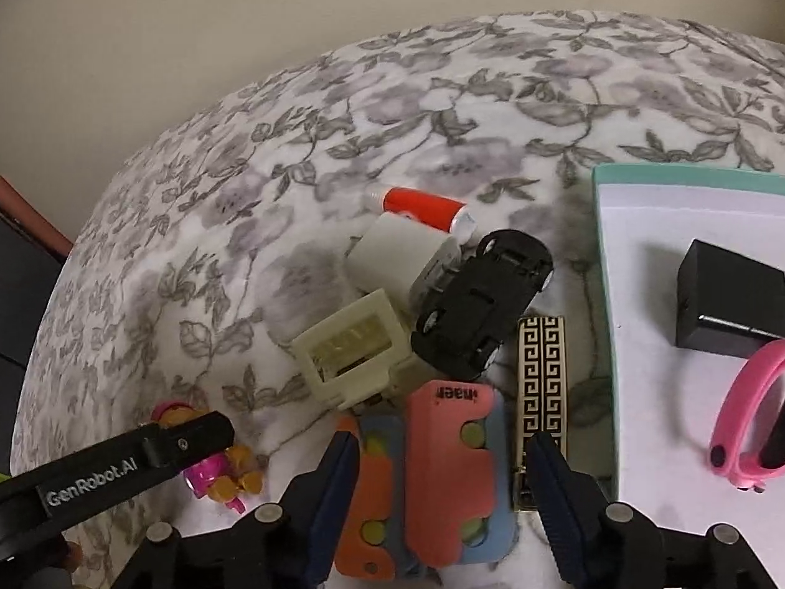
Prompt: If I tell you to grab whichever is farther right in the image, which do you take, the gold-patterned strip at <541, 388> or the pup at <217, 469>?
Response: the gold-patterned strip

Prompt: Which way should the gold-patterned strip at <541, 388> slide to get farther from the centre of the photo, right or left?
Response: right

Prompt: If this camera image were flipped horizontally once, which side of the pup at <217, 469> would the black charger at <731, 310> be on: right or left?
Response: left

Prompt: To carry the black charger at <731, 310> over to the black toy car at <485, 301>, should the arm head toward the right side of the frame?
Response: no

